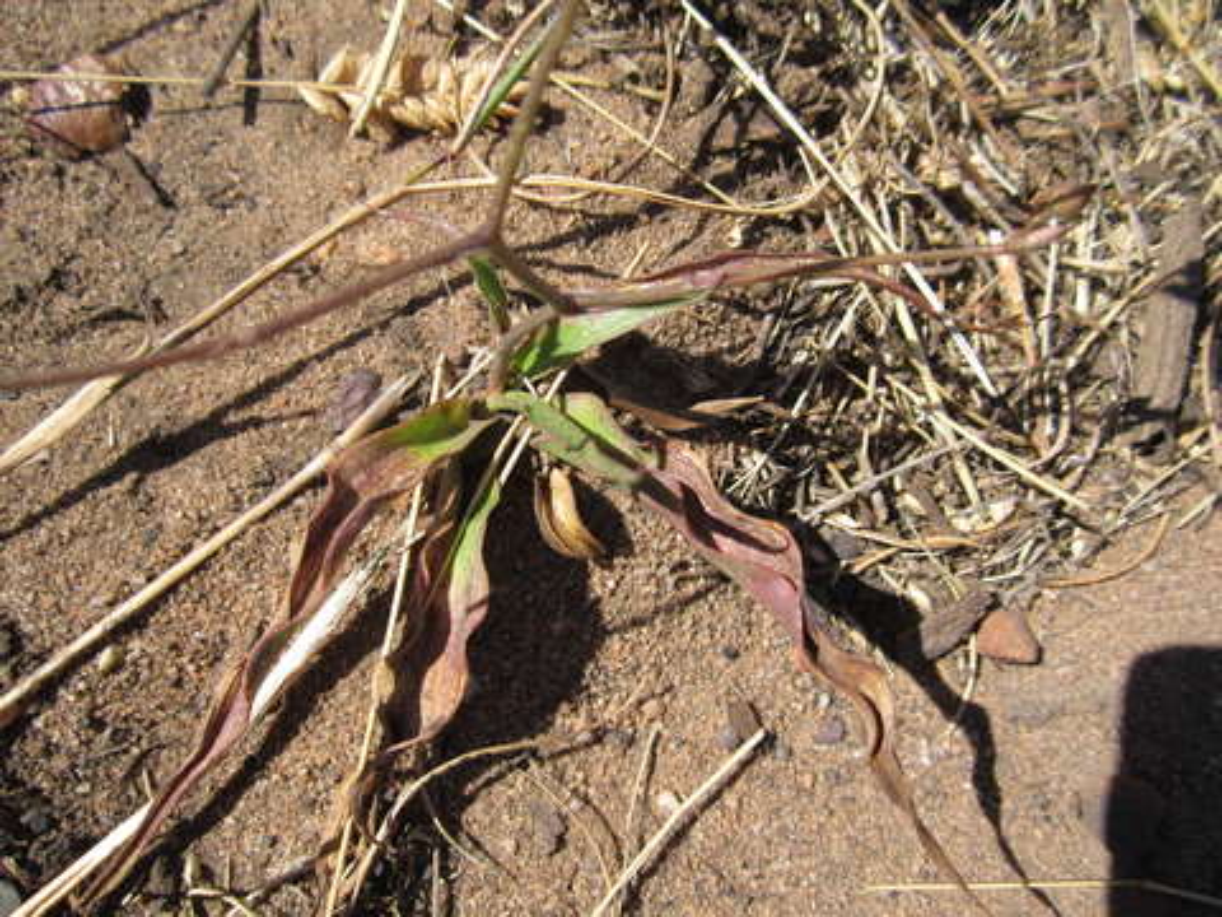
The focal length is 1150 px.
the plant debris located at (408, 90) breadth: 0.014 m
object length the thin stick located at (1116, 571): 0.030 m
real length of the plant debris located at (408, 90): 0.043 m
